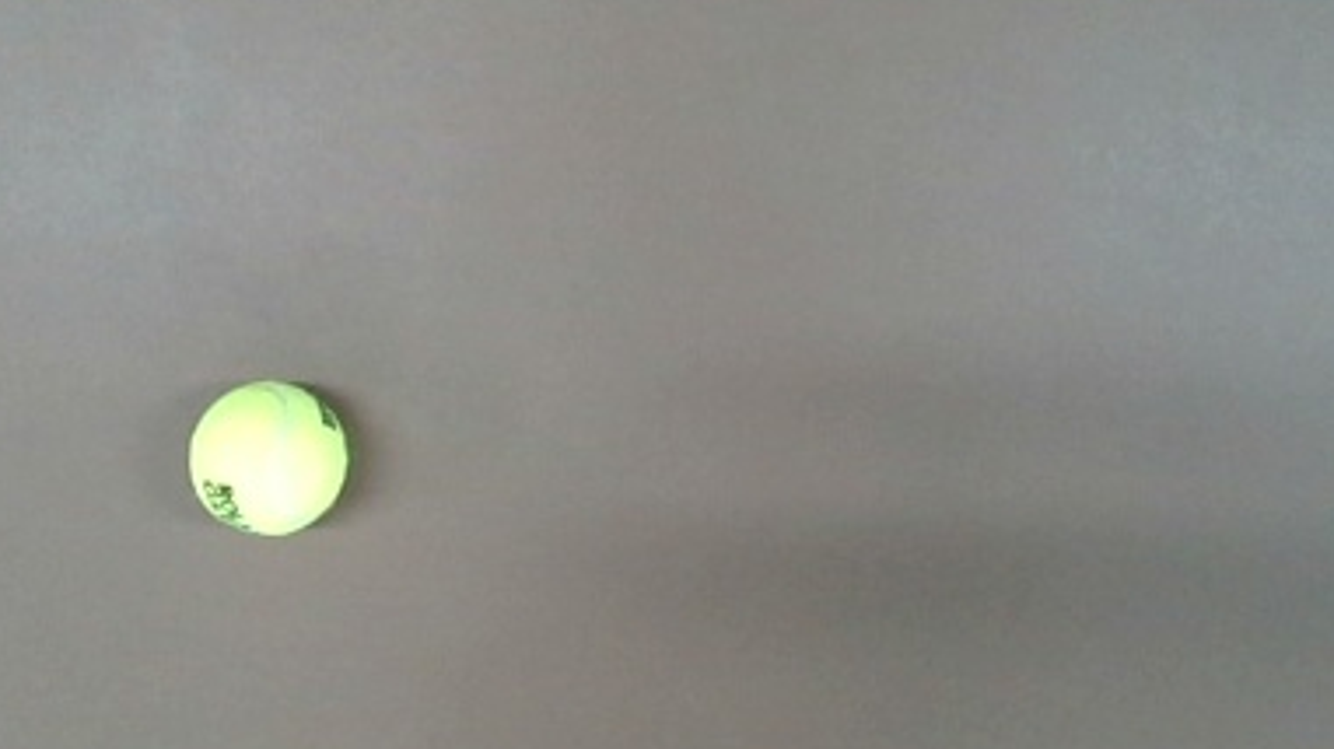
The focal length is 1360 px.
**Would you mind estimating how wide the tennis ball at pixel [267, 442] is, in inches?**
2.7 inches.

